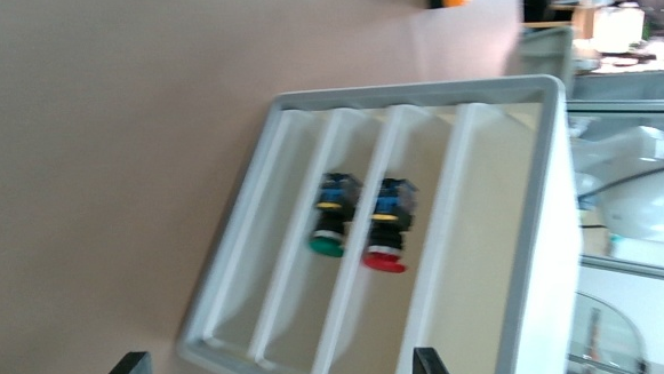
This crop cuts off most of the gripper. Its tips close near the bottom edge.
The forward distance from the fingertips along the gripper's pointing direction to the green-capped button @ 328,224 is 25.1 cm.
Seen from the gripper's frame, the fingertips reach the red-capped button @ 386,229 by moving 7.4 cm to the right, 1.2 cm up and 21.6 cm forward.
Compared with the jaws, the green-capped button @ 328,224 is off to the right.
